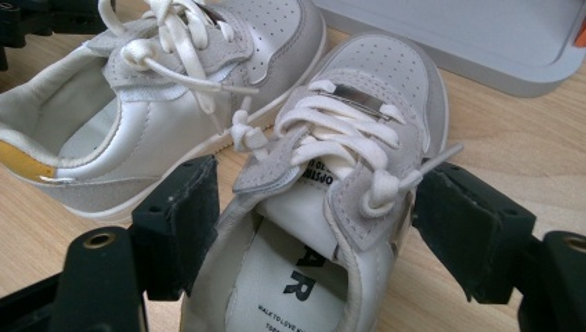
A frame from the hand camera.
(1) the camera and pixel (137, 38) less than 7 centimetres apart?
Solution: No
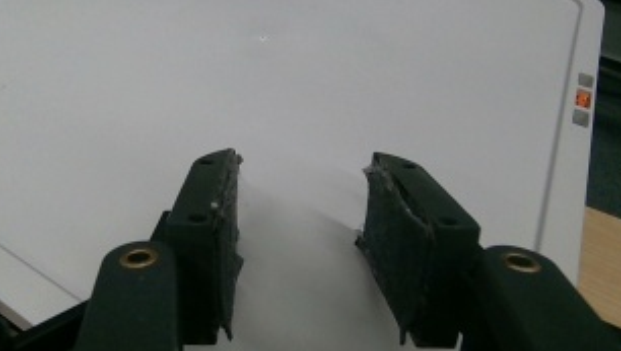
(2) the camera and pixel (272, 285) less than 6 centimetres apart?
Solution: No
